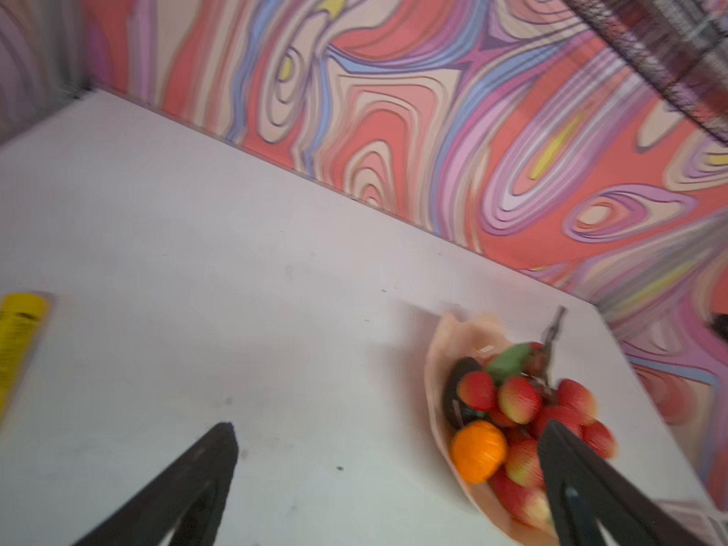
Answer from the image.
Q1. I need to know which of point (110, 425) and point (43, 205) is farther from the camera.
A1. Point (43, 205).

Q2. What distance separates the dark avocado at (453, 392) from the camera (cm)? Roughly is fine. Spell it out.
A2. Thirty-five centimetres.

Q3. Work out how far point (446, 378) is from the camera's viewpoint. (Unit: cm) Roughly is fine. Spell it out.
A3. Thirty-eight centimetres.

Q4. Nearer to camera: point (527, 411), or point (646, 339)?
A4. Point (527, 411).

Q5. What's the z-distance of point (544, 308) from the camera (cm)? Roughly is fine. Spell it out.
A5. Sixty-six centimetres.

Q6. Estimate the distance that separates point (646, 339) and the dark avocado at (453, 392). (Unit: cm) Roughly is fine. Spell it out.
A6. Seventy-one centimetres.

Q7. how far away is point (161, 182) from the camera in this shot
(Unit: cm) Roughly is fine. Spell it out.
A7. Forty centimetres.

